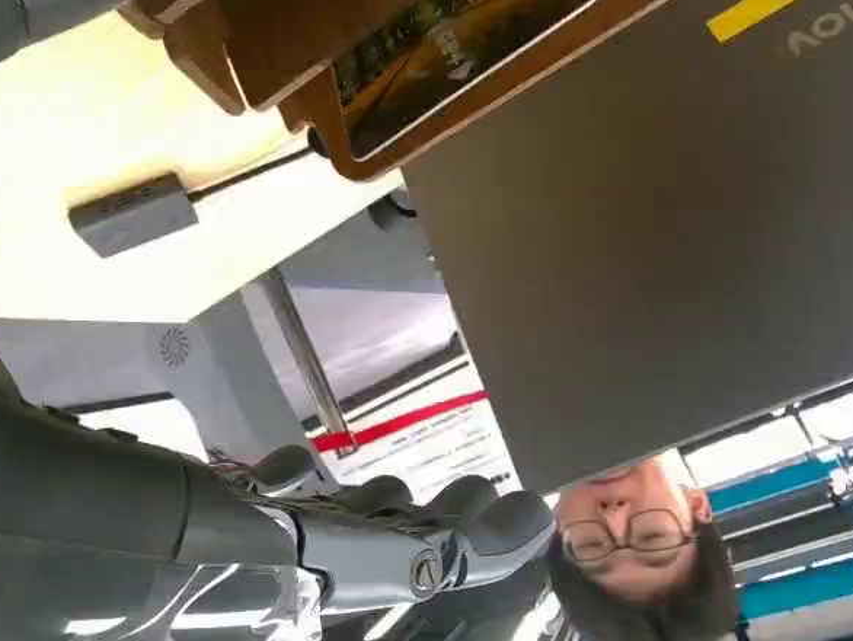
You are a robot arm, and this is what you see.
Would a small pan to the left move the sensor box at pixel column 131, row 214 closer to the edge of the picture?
no
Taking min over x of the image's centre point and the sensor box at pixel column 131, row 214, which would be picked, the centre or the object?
the object
